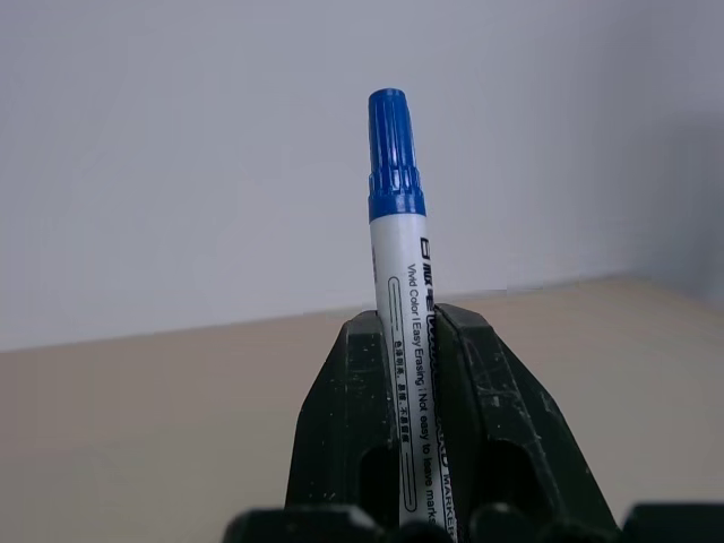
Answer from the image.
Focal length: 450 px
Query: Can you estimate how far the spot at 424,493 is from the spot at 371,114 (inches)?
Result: around 3.3 inches
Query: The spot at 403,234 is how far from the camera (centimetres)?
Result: around 9.5 centimetres
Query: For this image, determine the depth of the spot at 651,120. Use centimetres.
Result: around 80.5 centimetres
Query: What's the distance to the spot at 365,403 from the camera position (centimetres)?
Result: around 6.4 centimetres
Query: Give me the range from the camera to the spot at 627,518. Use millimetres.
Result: around 47 millimetres
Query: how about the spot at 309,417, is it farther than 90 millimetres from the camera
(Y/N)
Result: N
